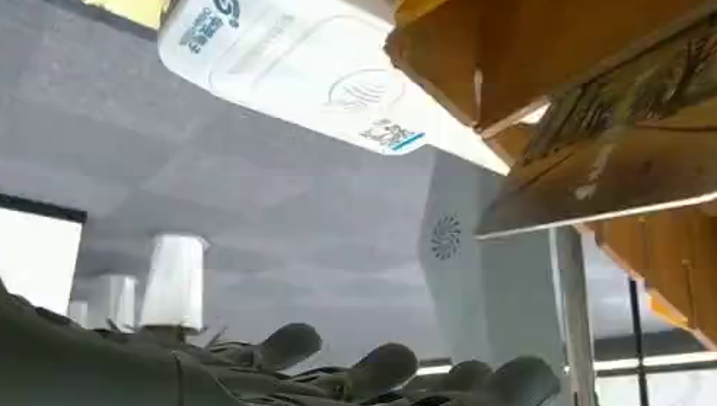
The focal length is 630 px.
Pick the farther one: pixel x=671, y=89 or pixel x=435, y=53. Answer: pixel x=435, y=53
Pixel x=264, y=173 vs pixel x=494, y=259: how much deeper into the scene is the first? Answer: 109 centimetres
What's the depth of pixel x=586, y=178 in this frame? Answer: 12 centimetres
Tell which is farther away: pixel x=190, y=179 or pixel x=567, y=201. Answer: pixel x=190, y=179
Can you measure pixel x=190, y=179 to pixel x=671, y=89? Answer: 236 centimetres
